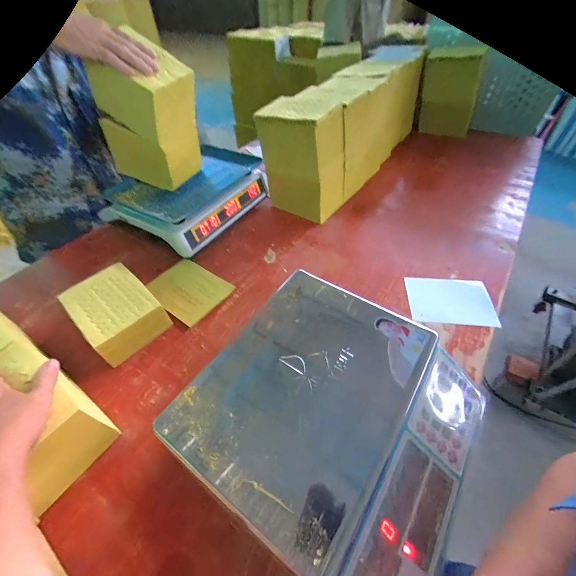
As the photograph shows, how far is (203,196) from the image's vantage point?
0.66 meters

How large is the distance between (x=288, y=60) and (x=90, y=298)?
1.77 meters

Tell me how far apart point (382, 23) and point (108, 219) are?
111.3 cm

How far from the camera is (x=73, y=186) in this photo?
2.432ft

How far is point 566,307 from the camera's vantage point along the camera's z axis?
141.5 cm

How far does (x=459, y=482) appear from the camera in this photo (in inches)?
12.73

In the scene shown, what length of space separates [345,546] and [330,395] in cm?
13.1

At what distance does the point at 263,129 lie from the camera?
0.59m

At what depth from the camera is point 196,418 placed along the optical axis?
31.8 centimetres

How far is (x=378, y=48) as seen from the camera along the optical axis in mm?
1046

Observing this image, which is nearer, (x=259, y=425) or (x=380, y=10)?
(x=259, y=425)

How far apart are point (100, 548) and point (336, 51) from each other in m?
1.66

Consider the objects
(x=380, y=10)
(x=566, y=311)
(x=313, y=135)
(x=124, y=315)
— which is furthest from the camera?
(x=566, y=311)

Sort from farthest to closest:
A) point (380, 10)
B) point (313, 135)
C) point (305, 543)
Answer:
point (380, 10) > point (313, 135) > point (305, 543)

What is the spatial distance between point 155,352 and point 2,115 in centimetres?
61.3

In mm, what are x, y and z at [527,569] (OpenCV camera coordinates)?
(205, 241, 244)

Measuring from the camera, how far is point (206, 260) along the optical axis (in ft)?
2.07

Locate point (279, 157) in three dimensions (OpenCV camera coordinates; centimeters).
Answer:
(-1.9, -28.4, 62.3)

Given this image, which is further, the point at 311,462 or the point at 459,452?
the point at 459,452

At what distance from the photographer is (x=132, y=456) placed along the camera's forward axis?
39.4 centimetres

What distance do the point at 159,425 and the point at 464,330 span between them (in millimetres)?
489

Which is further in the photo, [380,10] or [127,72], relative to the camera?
[380,10]

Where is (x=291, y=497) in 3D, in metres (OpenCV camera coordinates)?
(0.003, 0.200, 0.272)
